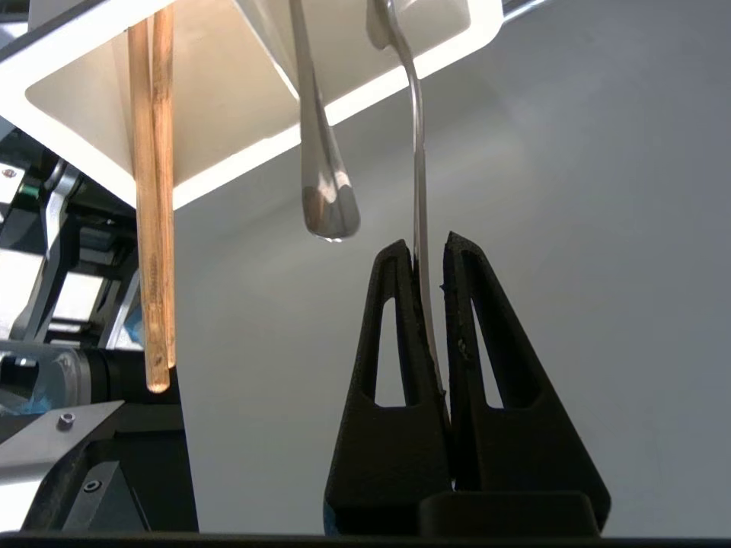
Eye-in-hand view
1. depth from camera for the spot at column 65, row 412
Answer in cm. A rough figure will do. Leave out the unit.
37
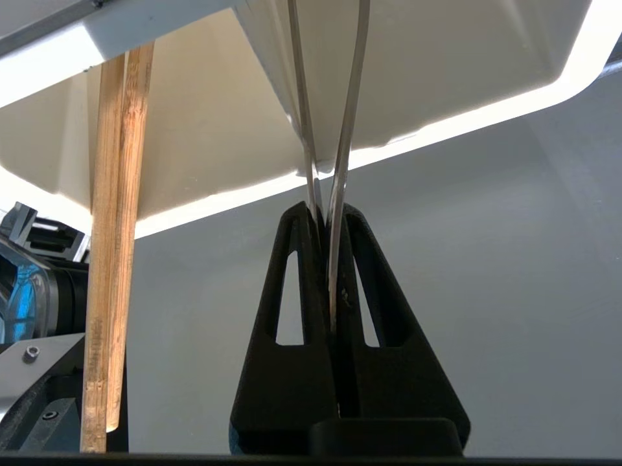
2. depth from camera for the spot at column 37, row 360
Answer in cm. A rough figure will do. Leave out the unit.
31
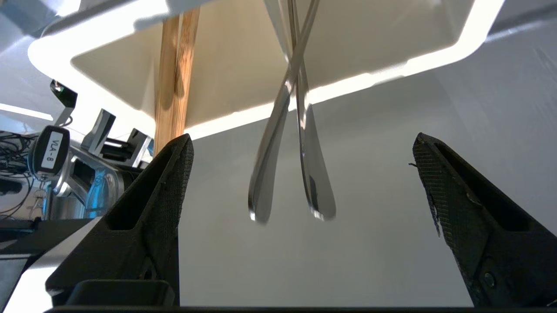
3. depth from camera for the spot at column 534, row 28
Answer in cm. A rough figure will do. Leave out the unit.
35
